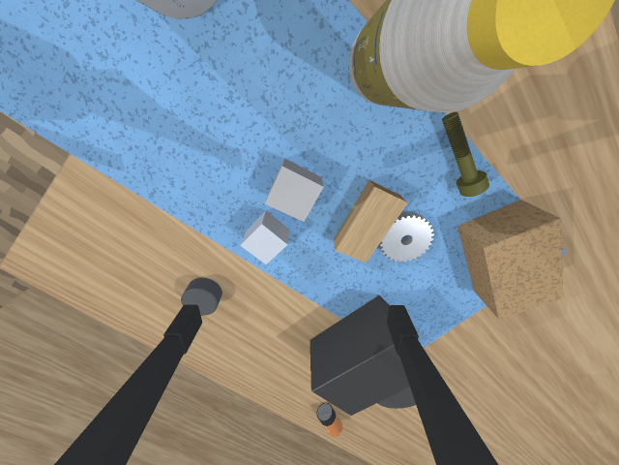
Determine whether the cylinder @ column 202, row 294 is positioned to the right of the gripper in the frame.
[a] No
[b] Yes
[a] No
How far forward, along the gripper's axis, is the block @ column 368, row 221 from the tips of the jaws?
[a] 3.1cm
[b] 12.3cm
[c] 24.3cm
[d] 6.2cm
[b] 12.3cm
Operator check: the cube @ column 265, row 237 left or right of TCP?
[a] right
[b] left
[b] left
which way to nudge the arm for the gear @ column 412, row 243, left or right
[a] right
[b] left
[a] right
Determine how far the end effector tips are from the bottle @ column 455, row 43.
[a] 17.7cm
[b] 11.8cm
[b] 11.8cm
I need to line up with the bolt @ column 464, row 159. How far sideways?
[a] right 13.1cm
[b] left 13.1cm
[a] right 13.1cm
